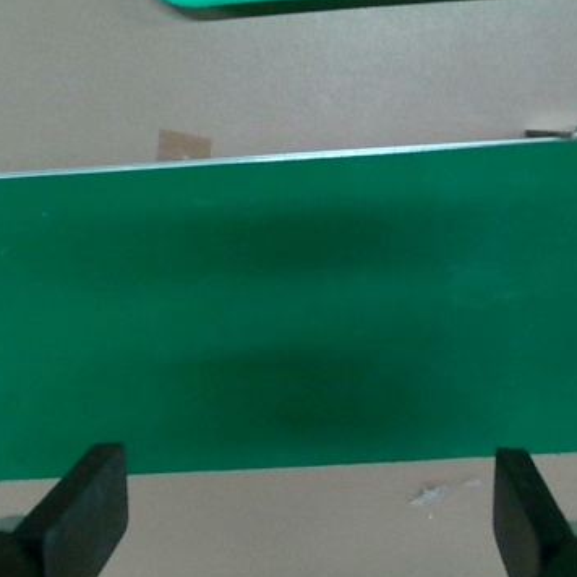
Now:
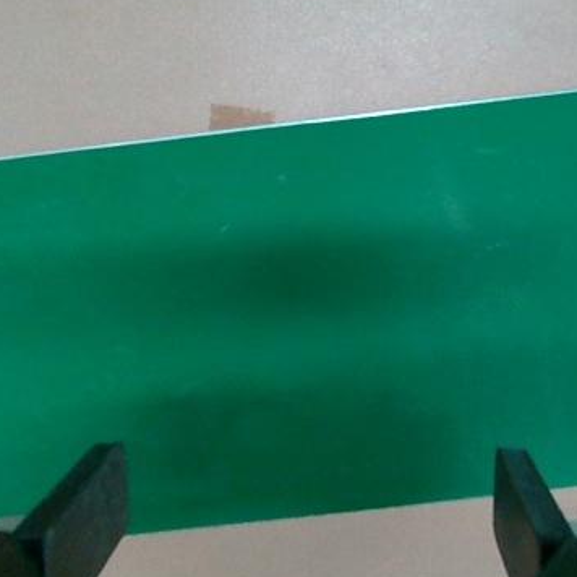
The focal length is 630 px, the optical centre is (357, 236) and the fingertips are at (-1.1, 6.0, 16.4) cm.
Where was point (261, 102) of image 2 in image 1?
[202, 130]
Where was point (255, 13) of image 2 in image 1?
[197, 56]
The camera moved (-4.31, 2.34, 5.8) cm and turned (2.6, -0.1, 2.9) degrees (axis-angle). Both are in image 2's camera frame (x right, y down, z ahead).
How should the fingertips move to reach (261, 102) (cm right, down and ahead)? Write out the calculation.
Match in image 1: (202, 130)
Lens distortion: small
With the camera's turn undone = (202, 130) rotated by (-2.6, 0.1, -2.9) degrees = (200, 167)
Disparity in y = 167 − 102 = 65 px
Pixels from centre = 167 − 236 = -69 px
Depth = (focal length × move down − pixels from centre × move ahead) ÷ disparity = (630 × 2.34 − (-69) × 5.8) ÷ 65 = (1474.2 − (-400.2)) ÷ 65 = 1874.4 ÷ 65 = 28.8 cm
Right of the camera = (x − centre x) × depth ÷ focal length = (261 − 357) × 28.8 ÷ 630 = -4.4 cm
Down from the camera = (y − centre y) × depth ÷ focal length = (102 − 236) × 28.8 ÷ 630 = -6.1 cm
From the fingertips = (right, down, depth) − fingertips = (-4.4, -6.1, 28.8) − (-1.1, 6.0, 16.4) = (-3.3, -12.1, 12.4) cm
Would the fingertips close on that exact spot? no
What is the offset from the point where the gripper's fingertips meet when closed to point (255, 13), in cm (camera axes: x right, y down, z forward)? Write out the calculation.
Match in image 1: (197, 56)
Lens distortion: small
With the camera's turn undone = (197, 56) rotated by (-2.6, 0.1, -2.9) degrees = (192, 95)
Disparity in y = 95 − 13 = 82 px
Pixels from centre = 95 − 236 = -141 px
Depth = (focal length × move down − pixels from centre × move ahead) ÷ disparity = (630 × 2.34 − (-141) × 5.8) ÷ 82 = (1474.2 − (-817.8)) ÷ 82 = 2292 ÷ 82 = 28.0 cm
Right of the camera = (x − centre x) × depth ÷ focal length = (255 − 357) × 28.0 ÷ 630 = -4.5 cm
Down from the camera = (y − centre y) × depth ÷ focal length = (13 − 236) × 28.0 ÷ 630 = -9.9 cm
From the fingertips = (right, down, depth) − fingertips = (-4.5, -9.9, 28.0) − (-1.1, 6.0, 16.4) = (-3.4, -15.9, 11.6) cm
Would the fingertips close on that exact spot? no
